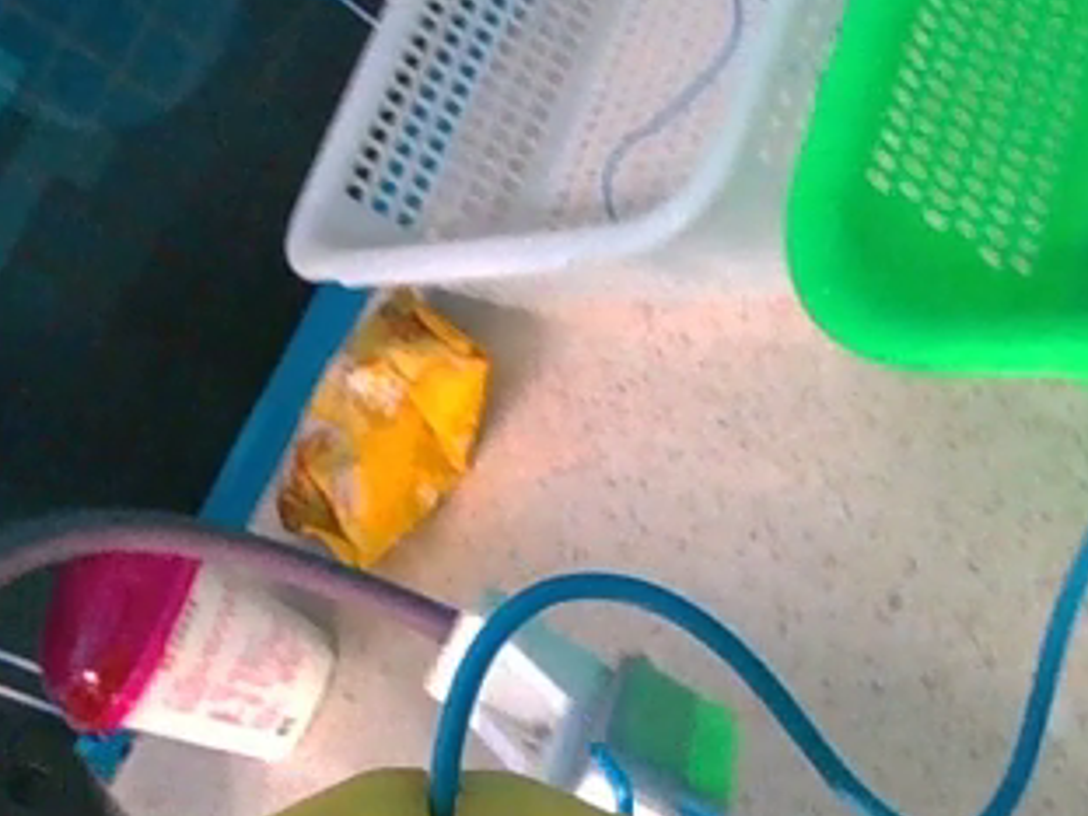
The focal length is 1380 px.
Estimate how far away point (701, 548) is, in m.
0.493
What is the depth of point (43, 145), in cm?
74.1
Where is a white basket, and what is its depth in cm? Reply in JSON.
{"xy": [575, 103], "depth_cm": 68.0}
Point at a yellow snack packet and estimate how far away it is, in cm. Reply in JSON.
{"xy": [390, 429], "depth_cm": 60.5}
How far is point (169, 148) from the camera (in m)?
0.777
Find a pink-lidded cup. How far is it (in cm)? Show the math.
Location: (162, 646)
Edges: (42, 630), (329, 675)
Size in pixels = √((329 − 42)² + (675 − 630)²) = 291 px
Actual size ≈ 12.7 cm
Depth = focal length × actual size / size in pixels = 1380 × 12.7 / 291 = 60.2 cm
